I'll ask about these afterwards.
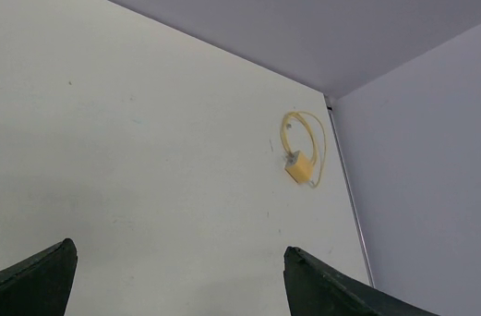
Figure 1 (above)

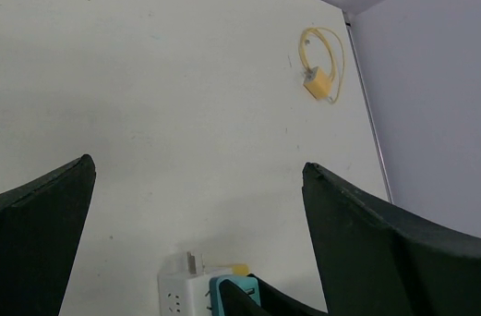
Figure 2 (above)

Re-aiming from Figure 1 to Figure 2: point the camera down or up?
down
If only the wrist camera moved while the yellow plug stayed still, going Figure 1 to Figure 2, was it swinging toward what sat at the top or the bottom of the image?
the bottom
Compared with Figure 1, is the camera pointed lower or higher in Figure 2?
lower
